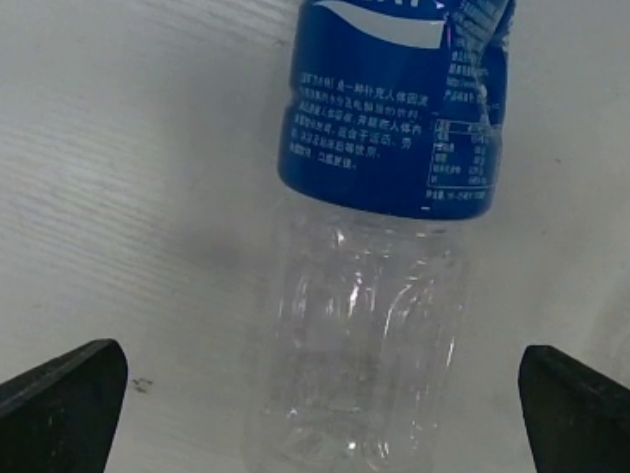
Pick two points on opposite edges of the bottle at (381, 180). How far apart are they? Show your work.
Actual size: about 5.9 cm
Opposite edges: (278, 165), (490, 196)
Apparent size = sqrt((490 - 278)^2 + (196 - 165)^2) = 214 px
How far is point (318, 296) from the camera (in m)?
0.240
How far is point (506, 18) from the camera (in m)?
0.180
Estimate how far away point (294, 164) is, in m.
0.185
